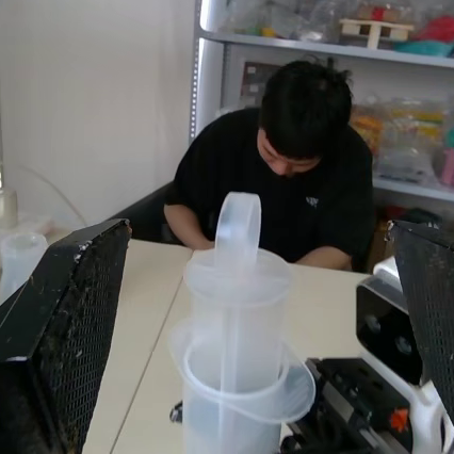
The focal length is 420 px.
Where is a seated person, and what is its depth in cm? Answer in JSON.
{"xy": [306, 178], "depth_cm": 97.4}
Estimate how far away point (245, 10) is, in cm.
154.8
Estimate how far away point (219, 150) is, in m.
0.997
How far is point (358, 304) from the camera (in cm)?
21.0
